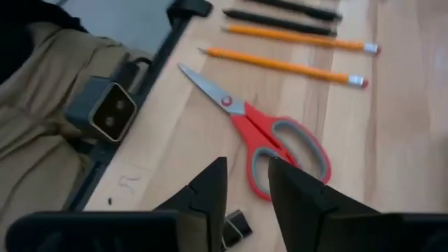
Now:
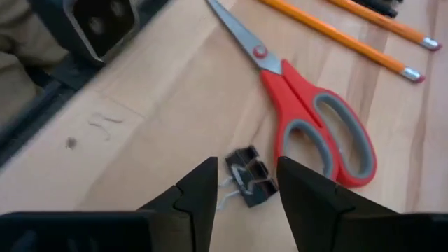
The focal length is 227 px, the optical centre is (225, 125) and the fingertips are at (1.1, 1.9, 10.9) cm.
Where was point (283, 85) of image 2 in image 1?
[247, 122]
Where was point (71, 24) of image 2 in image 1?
[94, 127]
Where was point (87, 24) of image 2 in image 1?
[105, 122]
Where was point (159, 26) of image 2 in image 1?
[152, 101]
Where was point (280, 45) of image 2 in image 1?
[242, 89]
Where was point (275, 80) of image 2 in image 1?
[241, 119]
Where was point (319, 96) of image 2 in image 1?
[276, 124]
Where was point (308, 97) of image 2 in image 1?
[267, 127]
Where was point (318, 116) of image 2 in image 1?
[277, 140]
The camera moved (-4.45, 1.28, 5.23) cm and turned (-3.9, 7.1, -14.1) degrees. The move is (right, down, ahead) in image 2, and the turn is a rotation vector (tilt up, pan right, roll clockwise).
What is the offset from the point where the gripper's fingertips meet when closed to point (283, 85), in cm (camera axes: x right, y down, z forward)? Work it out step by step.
Match in image 1: (247, 122)
Lens distortion: small
Corrected for the turn = (247, 122) rotated by (3.9, -7.1, 14.1) degrees = (221, 109)
Disparity in x = 221 - 283 = -62 px
Pixels from centre = 221 - 225 = -4 px
Depth = (focal length * move right - pixels from centre * move ahead) / disparity = (227 * (-4.45) - (-4) * 5.23) / (-62) = (-1010.15 - (-20.92)) / (-62) = -989.23 / (-62) = 16.0 cm
Right of the camera = (x - centre x) * depth / focal length = (283 - 225) * 16.0 / 227 = 4.1 cm
Down from the camera = (y - centre y) * depth / focal length = (85 - 125) * 16.0 / 227 = -2.8 cm
From the fingertips = (right, down, depth) - fingertips = (4.1, -2.8, 16.0) - (1.1, 1.9, 10.9) = (3.0, -4.7, 5.1) cm
Between the fingers? no
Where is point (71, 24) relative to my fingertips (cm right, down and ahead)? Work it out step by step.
Match in image 1: (94, 127)
Lens distortion: small
Corrected for the turn = (94, 127) rotated by (3.9, -7.1, 14.1) degrees = (58, 73)
Disparity in y = 73 - 24 = 49 px
Pixels from centre = 73 - 125 = -52 px
Depth = (focal length * move down - pixels from centre * move ahead) / disparity = (227 * 1.28 - (-52) * 5.23) / 49 = (290.56 - (-271.96)) / 49 = 562.52 / 49 = 11.5 cm
Right of the camera = (x - centre x) * depth / focal length = (71 - 225) * 11.5 / 227 = -7.8 cm
Down from the camera = (y - centre y) * depth / focal length = (24 - 125) * 11.5 / 227 = -5.1 cm
From the fingertips = (right, down, depth) - fingertips = (-7.8, -5.1, 11.5) - (1.1, 1.9, 10.9) = (-8.9, -7.0, 0.6) cm
Between the fingers? no
